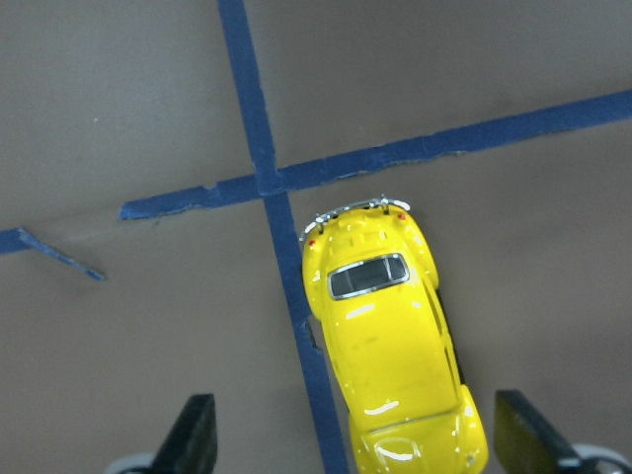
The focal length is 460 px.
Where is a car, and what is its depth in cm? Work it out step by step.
Pixel: (369, 271)
Edge pixels: (331, 363), (447, 328)
Apparent size = sqrt((447 - 331)^2 + (363 - 328)^2) = 121 px
Actual size: about 4.2 cm
Depth = focal length * actual size / apparent size = 460 * 4.2 / 121 = 16.0 cm
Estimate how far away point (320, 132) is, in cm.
17.9
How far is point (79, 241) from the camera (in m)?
0.193
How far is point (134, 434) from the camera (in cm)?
19.9
